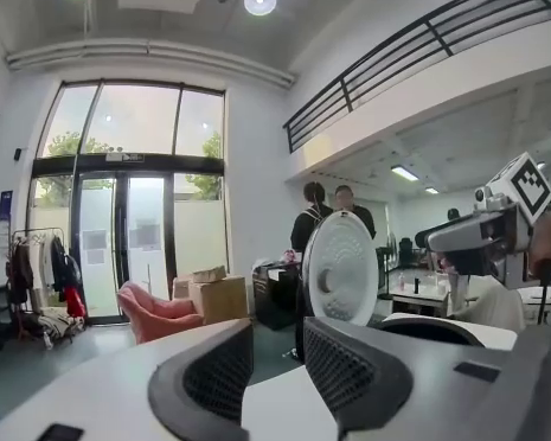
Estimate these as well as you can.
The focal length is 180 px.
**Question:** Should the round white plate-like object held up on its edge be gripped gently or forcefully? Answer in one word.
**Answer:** Gently

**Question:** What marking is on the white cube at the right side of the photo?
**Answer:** A black and white square code pattern

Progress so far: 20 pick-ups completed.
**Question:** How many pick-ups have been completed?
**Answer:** 20 pick-ups

**Question:** From this vantage point, how far off is the point near (x=338, y=270) (meters)? Answer in a sentence.
**Answer:** Relative to the camera, the point near (x=338, y=270) sits at a depth of 0.34 m.

**Question:** From the camera, how far is the spot at (x=128, y=285) (meters)? Answer in a sentence.
**Answer:** Looking through the camera, the spot at (x=128, y=285) is about 1.37 m away.

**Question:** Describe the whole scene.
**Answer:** This is a bright indoor space with a high ceiling, tall windows with glass doors, and an upper level along the right. Two people stand near the middle, with a pink armchair, cardboard boxes and a rack of clothes to the left. In the foreground are dark gripper fingers and a round white object standing on edge.

